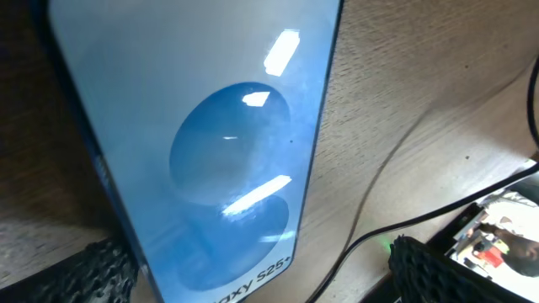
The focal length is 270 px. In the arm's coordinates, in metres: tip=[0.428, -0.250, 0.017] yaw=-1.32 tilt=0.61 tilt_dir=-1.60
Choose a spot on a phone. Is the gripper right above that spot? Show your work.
Phone: pixel (194, 76)
Going straight down, the gripper lands at: (239, 212)
Gap right in the picture ≈ -0.011 m
Gap up in the picture ≈ 0.059 m
Picture right, in the arm's axes = (cos(yaw), sin(yaw)) = (cos(-1.32), sin(-1.32)) = (0.248, -0.969)
Picture up, in the arm's axes = (-sin(yaw), cos(yaw)) = (0.969, 0.248)
Move = gap right · picture right + gap up · picture up = -0.011 · (0.248, -0.969) + 0.059 · (0.969, 0.248) = (0.054, 0.025) m
New position = tip + move = (0.428, -0.250) + (0.054, 0.025) = (0.482, -0.225) m
Distance to move = √(0.054² + 0.025²) = 0.060 m
Lined up (within 0.02 m)? 0.060 ≥ 0.02, so no
